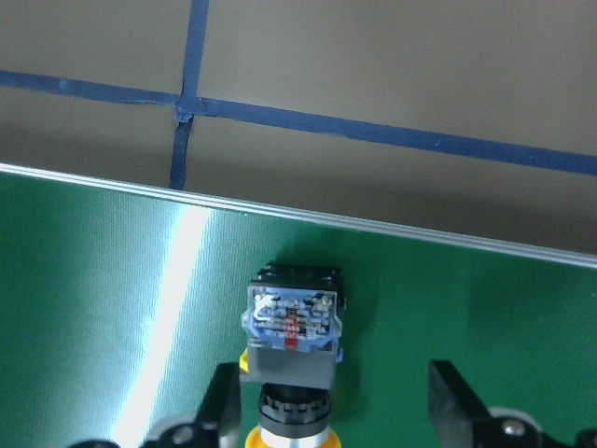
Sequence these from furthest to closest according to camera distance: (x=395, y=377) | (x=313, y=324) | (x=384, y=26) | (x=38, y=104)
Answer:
1. (x=38, y=104)
2. (x=384, y=26)
3. (x=395, y=377)
4. (x=313, y=324)

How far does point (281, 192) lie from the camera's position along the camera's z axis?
0.25 metres

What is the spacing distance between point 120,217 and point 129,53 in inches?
4.50

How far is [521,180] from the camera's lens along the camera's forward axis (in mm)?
232

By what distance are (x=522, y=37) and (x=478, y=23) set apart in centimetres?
2.4

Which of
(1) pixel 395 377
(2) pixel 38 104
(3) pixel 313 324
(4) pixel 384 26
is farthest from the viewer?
(2) pixel 38 104

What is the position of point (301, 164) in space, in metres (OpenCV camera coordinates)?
(0.001, -0.034, 0.247)

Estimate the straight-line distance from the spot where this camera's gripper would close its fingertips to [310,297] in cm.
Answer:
3.2

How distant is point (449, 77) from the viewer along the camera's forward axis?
0.23 meters

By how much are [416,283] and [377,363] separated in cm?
3.9

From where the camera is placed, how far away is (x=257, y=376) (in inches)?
6.63

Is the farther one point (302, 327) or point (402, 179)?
point (402, 179)

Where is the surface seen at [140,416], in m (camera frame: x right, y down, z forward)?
(-0.076, 0.091, 0.206)

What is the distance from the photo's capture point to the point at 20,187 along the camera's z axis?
0.641ft

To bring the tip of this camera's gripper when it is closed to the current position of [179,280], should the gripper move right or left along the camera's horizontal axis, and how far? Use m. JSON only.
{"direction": "left", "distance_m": 0.066}

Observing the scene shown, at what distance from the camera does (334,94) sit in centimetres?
23.9

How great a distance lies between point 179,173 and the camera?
0.26m

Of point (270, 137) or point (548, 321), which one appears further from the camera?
point (270, 137)

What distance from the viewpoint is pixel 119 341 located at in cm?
20.2

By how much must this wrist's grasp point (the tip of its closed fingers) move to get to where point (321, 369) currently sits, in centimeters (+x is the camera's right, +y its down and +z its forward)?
(-0.4, -0.3, 0.3)

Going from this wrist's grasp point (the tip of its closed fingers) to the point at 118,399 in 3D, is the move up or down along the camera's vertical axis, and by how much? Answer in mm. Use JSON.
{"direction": "down", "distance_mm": 26}

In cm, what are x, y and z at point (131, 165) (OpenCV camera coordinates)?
(-10.1, -3.5, 26.1)

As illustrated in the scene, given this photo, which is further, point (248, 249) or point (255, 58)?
point (255, 58)

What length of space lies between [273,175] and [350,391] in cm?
12.3

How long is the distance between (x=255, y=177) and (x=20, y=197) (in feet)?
0.38

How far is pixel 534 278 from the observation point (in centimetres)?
17.2

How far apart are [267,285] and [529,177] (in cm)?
15.8
